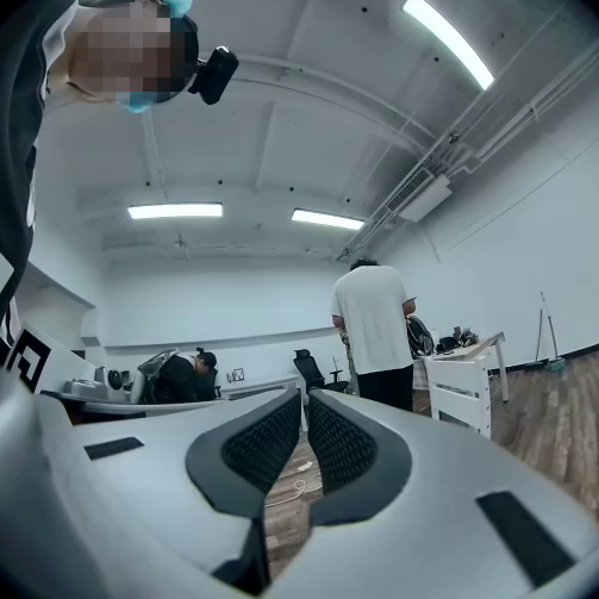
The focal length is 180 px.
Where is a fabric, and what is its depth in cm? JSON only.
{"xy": [368, 297], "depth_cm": 103.7}
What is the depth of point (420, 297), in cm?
313.1
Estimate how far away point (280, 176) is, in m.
2.311
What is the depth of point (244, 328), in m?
2.962
